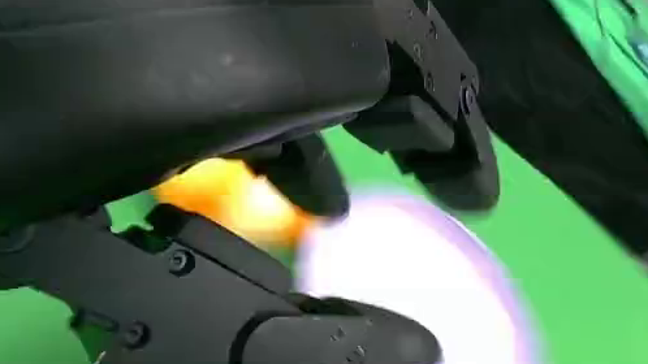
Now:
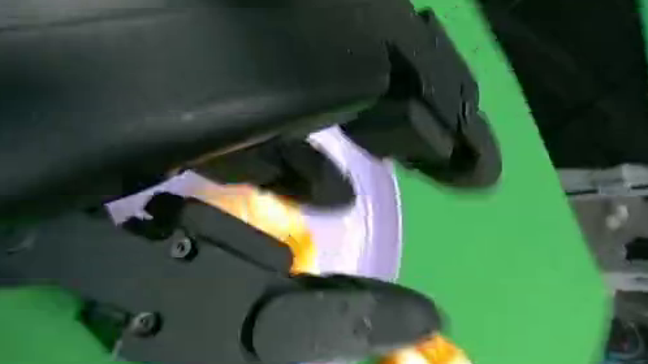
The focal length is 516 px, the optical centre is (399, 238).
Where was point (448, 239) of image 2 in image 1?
[561, 313]
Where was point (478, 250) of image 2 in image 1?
[589, 319]
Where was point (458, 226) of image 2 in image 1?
[565, 301]
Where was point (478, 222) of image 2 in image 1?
[579, 296]
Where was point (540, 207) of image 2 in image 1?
[625, 277]
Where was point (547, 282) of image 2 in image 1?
out of view
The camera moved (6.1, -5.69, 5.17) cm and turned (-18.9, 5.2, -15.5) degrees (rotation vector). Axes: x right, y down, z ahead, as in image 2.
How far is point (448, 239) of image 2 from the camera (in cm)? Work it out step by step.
Same point in image 1: (561, 313)
Lens distortion: small
With the camera's turn undone = (561, 313) rotated by (18.9, -5.2, 15.5) degrees = (508, 177)
Disparity in y = 177 - 239 = -62 px
Pixels from centre = 177 - 238 = -61 px
Depth = (focal length * move down - pixels from centre * move ahead) / disparity = (516 * (-5.69) - (-61) * 5.17) / (-62) = (-2936.04 - (-315.37)) / (-62) = -2620.67 / (-62) = 42.3 cm
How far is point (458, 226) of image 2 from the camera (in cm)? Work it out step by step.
Same point in image 1: (565, 301)
Lens distortion: small
With the camera's turn undone = (565, 301) rotated by (18.9, -5.2, 15.5) degrees = (516, 167)
Disparity in y = 167 - 226 = -59 px
Pixels from centre = 167 - 238 = -71 px
Depth = (focal length * move down - pixels from centre * move ahead) / disparity = (516 * (-5.69) - (-71) * 5.17) / (-59) = (-2936.04 - (-367.07)) / (-59) = -2568.97 / (-59) = 43.5 cm
